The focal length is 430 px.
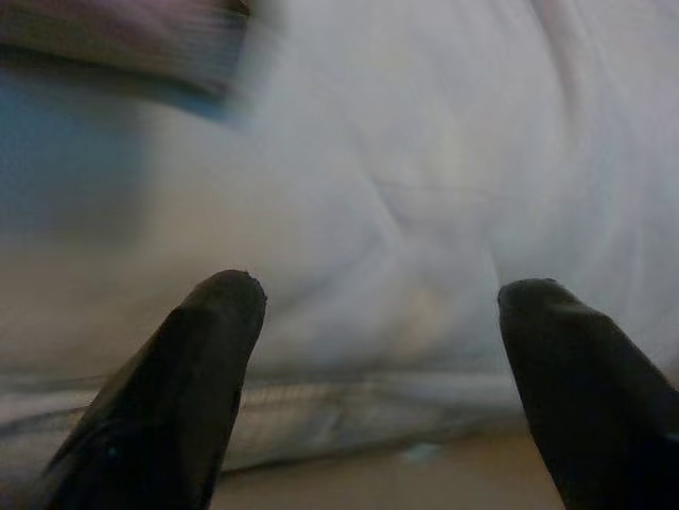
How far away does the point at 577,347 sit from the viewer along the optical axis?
0.235 ft

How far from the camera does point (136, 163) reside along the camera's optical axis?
0.335ft

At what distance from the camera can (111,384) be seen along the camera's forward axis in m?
0.066

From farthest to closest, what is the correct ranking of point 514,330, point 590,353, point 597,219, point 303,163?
point 597,219
point 303,163
point 514,330
point 590,353

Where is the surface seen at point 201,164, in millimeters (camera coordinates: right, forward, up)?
(-36, 108, 23)

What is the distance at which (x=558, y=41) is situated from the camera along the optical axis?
7.22 inches

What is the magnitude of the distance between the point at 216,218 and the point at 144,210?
0.68 inches

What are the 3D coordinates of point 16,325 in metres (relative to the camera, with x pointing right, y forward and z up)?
(-0.081, 0.105, -0.017)

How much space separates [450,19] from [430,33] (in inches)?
0.57

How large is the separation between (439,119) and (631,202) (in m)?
0.105

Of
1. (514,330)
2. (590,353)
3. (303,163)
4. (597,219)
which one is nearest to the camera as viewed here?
(590,353)

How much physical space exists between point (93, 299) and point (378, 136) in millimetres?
89

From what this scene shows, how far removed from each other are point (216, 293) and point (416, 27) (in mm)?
111

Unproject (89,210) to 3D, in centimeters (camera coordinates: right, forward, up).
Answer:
(-6.0, 10.1, 1.1)

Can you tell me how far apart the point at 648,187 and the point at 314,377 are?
16.9 cm

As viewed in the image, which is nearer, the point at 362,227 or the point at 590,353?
the point at 590,353

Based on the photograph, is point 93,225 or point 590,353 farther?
point 93,225

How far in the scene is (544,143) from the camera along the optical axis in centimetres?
15.9

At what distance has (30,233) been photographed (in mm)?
98

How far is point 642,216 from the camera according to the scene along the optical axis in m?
0.187

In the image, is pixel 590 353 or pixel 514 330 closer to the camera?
pixel 590 353

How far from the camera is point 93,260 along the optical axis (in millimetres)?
104

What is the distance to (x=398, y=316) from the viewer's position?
0.141 metres
